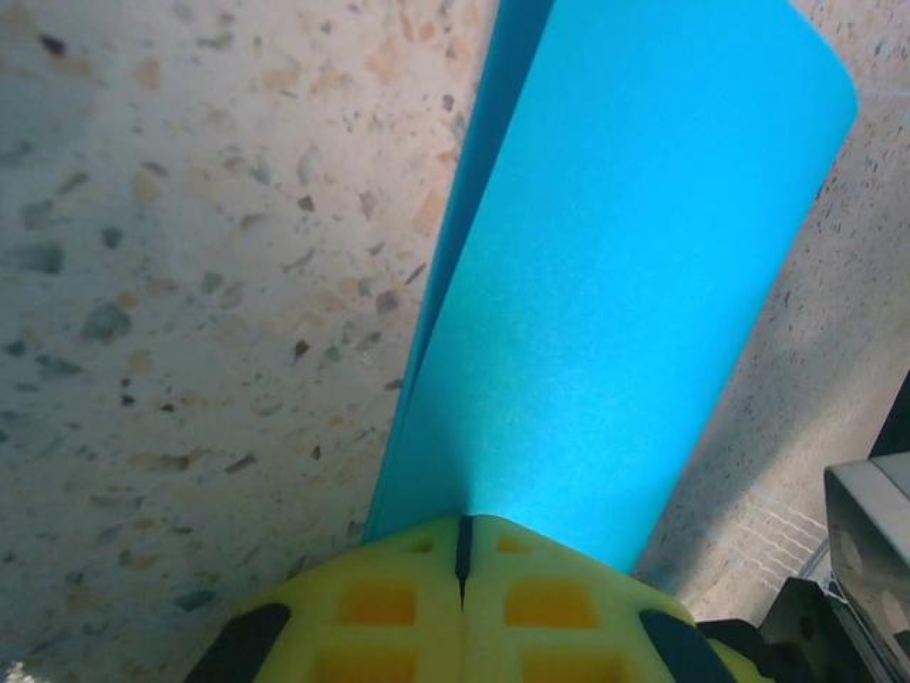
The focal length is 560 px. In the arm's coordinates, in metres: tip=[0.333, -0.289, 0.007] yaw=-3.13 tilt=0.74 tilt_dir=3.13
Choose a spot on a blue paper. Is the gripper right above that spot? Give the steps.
Blue paper: pixel (674, 128)
Going straight down, the gripper lands at: (456, 538)
Gap right in the picture ≈ 0.046 m
Gap up in the picture ≈ 0.062 m
Picture right, in the arm's axes = (cos(yaw), sin(yaw)) = (cos(-3.13), sin(-3.13)) = (-1.000, -0.012)
Picture up, in the arm's axes = (-sin(yaw), cos(yaw)) = (0.012, -1.000)
Move = gap right × picture right + gap up × picture up = 0.046 × (-1.000, -0.012) + 0.062 × (0.012, -1.000) = (-0.045, -0.063) m
New position = tip + move = (0.333, -0.289) + (-0.045, -0.063) = (0.288, -0.352) m
Distance to move = √((-0.045)² + (-0.063)²) = 0.077 m
Lined up (within 0.02 m)? 0.077 ≥ 0.02, so no
